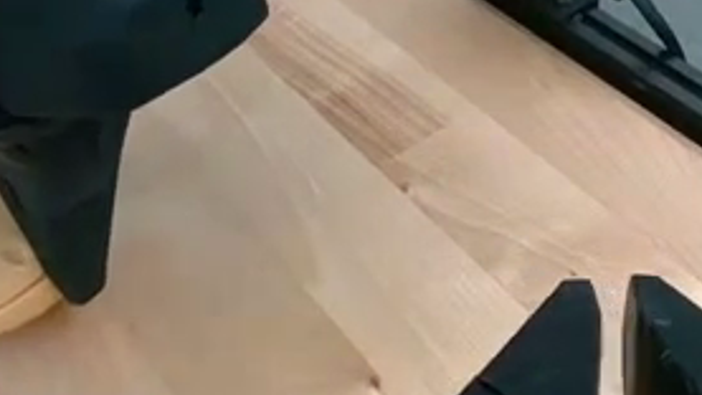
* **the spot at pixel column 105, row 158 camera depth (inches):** 10.2
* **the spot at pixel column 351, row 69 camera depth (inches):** 13.5
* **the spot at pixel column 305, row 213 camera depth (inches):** 11.5
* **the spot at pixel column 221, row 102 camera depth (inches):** 13.4
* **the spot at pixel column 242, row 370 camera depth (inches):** 10.1
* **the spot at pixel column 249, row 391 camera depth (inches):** 9.8
